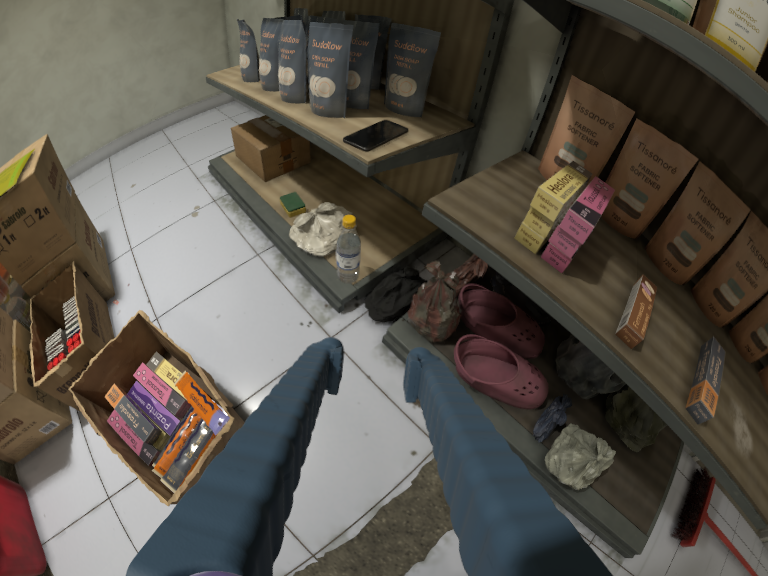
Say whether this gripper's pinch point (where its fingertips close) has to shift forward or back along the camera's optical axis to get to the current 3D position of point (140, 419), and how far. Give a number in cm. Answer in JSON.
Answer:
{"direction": "forward", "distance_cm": 23.0}

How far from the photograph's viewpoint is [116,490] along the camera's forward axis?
0.513 metres

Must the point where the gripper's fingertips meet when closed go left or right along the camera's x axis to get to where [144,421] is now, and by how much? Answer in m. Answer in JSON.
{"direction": "left", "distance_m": 0.510}

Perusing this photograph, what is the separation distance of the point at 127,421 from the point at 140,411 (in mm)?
42

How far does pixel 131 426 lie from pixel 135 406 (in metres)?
0.052

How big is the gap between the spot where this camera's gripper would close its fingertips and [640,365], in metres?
0.402

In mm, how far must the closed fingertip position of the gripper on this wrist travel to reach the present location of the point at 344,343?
580

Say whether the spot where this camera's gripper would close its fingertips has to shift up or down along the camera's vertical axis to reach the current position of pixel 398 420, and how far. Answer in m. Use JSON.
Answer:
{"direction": "down", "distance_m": 0.250}

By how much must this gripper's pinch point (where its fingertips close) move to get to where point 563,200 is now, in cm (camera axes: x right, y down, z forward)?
(26.1, -19.8, 10.1)

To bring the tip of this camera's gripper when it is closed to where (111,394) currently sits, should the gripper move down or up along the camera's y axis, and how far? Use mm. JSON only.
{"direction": "down", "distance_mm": 174}

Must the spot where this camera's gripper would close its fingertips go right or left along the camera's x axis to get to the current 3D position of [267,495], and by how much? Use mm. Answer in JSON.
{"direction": "left", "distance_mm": 21}

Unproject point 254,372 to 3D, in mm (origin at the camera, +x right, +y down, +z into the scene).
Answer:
(-339, 221, 780)

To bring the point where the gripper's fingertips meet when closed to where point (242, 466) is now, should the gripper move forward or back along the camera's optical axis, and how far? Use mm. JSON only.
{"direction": "back", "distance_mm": 217}

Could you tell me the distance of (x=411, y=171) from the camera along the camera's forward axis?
3.497 ft

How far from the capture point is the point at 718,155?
0.349 meters

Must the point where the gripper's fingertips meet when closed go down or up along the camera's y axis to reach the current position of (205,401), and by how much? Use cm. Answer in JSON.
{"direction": "down", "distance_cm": 14.8}

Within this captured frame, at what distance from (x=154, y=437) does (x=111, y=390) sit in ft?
0.547

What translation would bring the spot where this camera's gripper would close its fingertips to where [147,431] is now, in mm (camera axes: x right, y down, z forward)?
(-496, 231, 218)

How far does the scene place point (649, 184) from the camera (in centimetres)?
45.5

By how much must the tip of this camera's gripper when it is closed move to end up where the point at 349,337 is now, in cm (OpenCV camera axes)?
(-8.5, 6.0, 57.9)
